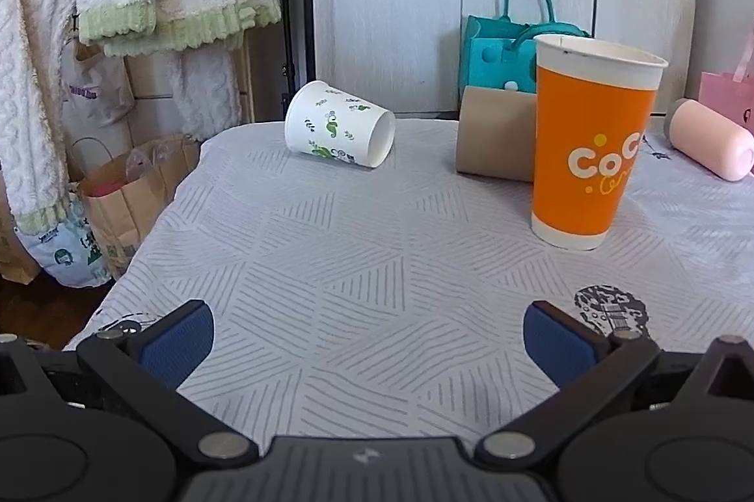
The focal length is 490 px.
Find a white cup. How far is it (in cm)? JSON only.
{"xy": [341, 133], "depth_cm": 41.1}
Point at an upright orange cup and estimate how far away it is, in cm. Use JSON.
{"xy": [592, 145], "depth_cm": 27.4}
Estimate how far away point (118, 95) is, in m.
1.182
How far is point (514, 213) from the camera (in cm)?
35.9
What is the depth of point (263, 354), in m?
0.231
